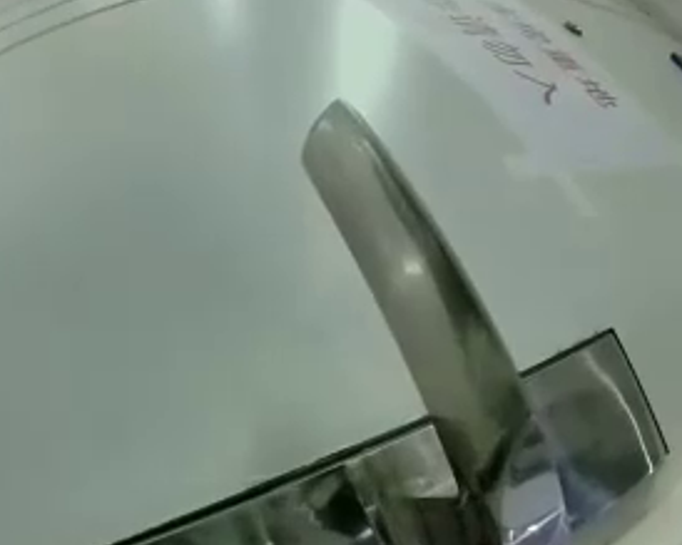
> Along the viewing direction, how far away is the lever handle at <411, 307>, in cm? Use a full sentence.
From the viewpoint of this photo, the lever handle at <411, 307> is 9.7 centimetres away.
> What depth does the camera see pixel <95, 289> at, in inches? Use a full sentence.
Measured from the camera, pixel <95, 289> is 5.9 inches away.
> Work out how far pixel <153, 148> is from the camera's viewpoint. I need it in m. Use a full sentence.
Pixel <153, 148> appears at a camera distance of 0.206 metres.
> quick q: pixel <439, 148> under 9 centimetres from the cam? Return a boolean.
False
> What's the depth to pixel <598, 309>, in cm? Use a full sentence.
The distance from the camera to pixel <598, 309> is 18.9 centimetres.
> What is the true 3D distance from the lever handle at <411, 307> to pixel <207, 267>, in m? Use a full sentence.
Between the lever handle at <411, 307> and pixel <207, 267>, the distance is 0.103 metres.
